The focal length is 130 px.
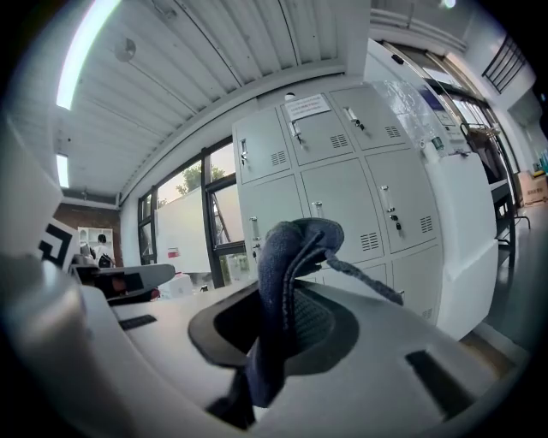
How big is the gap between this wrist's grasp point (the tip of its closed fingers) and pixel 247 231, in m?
0.51

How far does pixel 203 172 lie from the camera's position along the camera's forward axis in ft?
5.41

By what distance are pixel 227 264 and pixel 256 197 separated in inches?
53.74

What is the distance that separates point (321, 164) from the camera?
20.54 inches

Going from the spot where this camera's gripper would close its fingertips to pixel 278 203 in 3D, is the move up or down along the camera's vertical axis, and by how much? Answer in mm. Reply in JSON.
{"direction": "up", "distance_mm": 105}

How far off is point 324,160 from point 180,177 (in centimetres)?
246.2

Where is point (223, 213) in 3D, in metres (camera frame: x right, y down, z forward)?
(-0.687, -0.022, 1.669)

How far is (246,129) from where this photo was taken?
2.180 ft

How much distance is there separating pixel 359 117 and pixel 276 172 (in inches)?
19.82

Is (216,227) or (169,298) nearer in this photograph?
(169,298)

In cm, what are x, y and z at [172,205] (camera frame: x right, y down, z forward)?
(-183.8, -16.7, 196.9)

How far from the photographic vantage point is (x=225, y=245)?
4.912ft

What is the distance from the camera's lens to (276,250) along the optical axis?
0.09 metres

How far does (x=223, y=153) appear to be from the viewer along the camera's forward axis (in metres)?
1.71

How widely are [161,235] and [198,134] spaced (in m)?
1.99

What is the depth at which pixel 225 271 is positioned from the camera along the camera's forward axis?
1.57 m

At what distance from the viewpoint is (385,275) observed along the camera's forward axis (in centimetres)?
40.2

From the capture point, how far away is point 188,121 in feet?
4.62

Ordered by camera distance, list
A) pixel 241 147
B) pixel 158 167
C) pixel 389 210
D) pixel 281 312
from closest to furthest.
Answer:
pixel 281 312
pixel 389 210
pixel 241 147
pixel 158 167

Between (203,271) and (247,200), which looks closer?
(247,200)

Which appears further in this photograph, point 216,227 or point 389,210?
point 216,227

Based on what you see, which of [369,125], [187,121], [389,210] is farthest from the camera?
[187,121]

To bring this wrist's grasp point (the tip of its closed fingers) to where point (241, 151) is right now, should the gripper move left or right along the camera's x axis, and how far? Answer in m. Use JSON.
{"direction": "left", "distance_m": 0.180}

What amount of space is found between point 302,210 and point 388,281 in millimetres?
471

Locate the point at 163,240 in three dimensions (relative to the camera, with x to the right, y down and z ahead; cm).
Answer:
(-214.9, 49.5, 201.1)

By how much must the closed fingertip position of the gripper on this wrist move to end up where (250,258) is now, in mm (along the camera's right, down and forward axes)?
(-109, 150, 473)

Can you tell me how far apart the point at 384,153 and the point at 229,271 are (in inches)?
73.98
